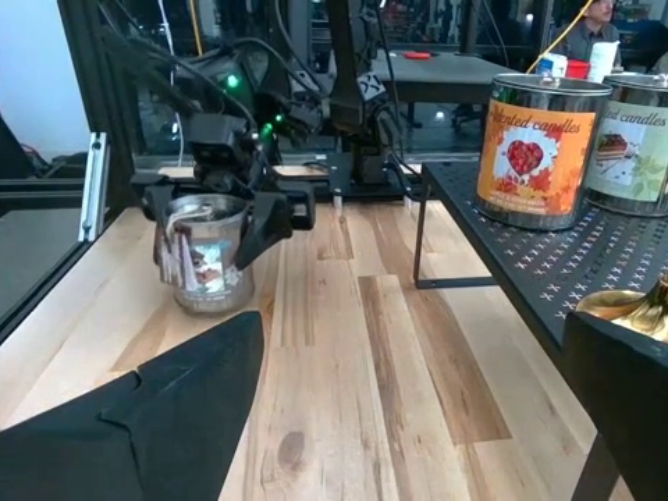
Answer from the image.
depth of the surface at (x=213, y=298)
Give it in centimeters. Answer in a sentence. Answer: From the viewpoint of this photo, the surface at (x=213, y=298) is 44 cm away.
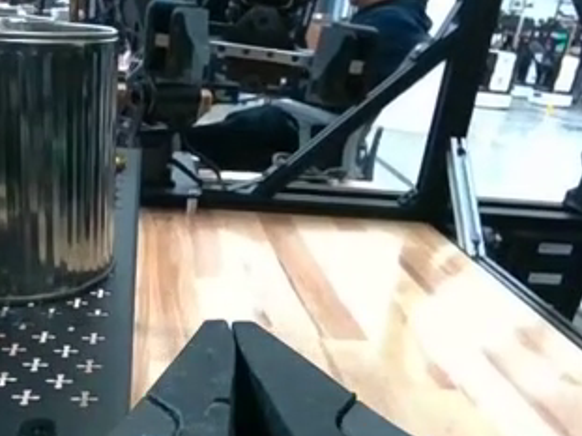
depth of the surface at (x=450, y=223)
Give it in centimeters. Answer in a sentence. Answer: From the viewpoint of this photo, the surface at (x=450, y=223) is 89 cm away.
